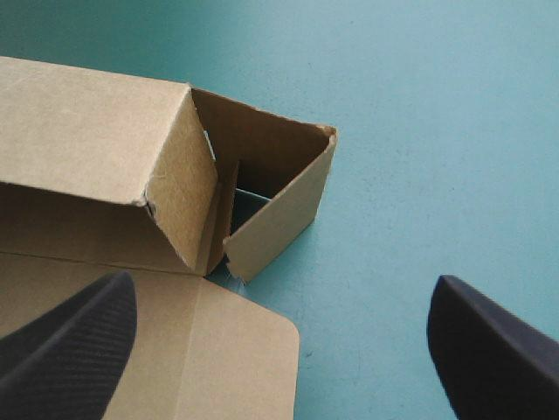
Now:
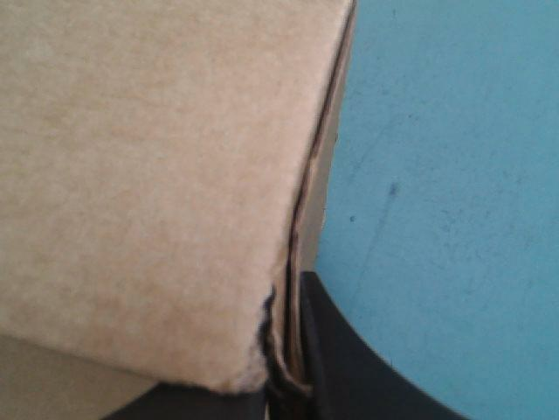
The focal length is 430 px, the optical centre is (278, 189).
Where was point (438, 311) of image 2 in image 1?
[373, 243]
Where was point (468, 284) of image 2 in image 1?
[389, 223]
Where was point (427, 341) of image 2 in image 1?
[370, 264]
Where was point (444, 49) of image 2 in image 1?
[344, 84]
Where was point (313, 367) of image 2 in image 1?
on the gripper
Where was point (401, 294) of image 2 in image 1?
[346, 236]
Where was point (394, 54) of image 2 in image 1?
[314, 91]
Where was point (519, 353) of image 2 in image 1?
[431, 261]
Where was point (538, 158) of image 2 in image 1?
[417, 140]
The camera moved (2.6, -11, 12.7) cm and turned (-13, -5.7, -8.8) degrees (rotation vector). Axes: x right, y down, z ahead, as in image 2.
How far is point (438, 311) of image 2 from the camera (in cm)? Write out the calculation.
In image 1: (373, 243)
Lens distortion: small
Corrected for the turn = (373, 243) rotated by (13, 5.7, 8.8) degrees = (416, 163)
Shift in y = 163 - 311 = -148 px
Pixels from centre = 163 - 189 = -26 px
Depth = (focal length * move down - pixels from centre * move ahead) / shift = (430 * (-11) - (-26) * 12.7) / (-148) = (-4730 - (-330.2)) / (-148) = -4399.8 / (-148) = 29.7 cm
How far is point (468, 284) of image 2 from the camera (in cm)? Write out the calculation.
In image 1: (389, 223)
Lens distortion: small
Corrected for the turn = (389, 223) rotated by (13, 5.7, 8.8) degrees = (437, 145)
Shift in y = 145 - 284 = -139 px
Pixels from centre = 145 - 189 = -44 px
Depth = (focal length * move down - pixels from centre * move ahead) / shift = (430 * (-11) - (-44) * 12.7) / (-139) = (-4730 - (-558.8)) / (-139) = -4171.2 / (-139) = 30.0 cm
